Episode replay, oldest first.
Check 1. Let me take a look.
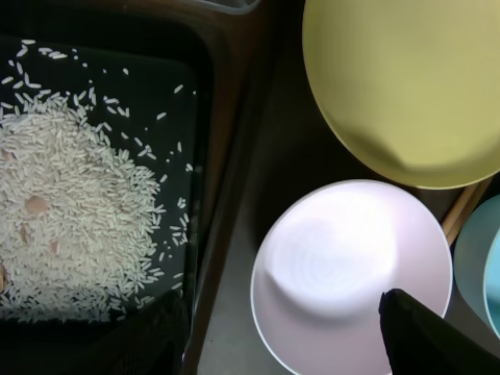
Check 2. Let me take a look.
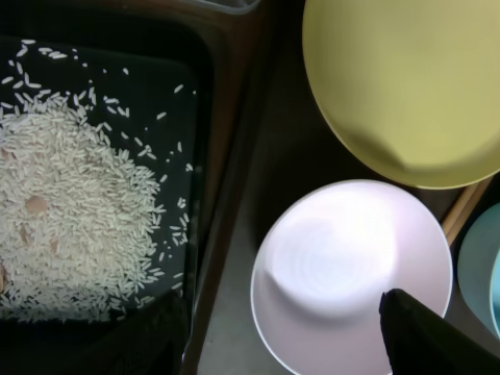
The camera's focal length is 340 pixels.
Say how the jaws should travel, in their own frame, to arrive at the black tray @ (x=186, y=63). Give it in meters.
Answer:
Left 0.058 m, then up 0.050 m, then forward 0.150 m.
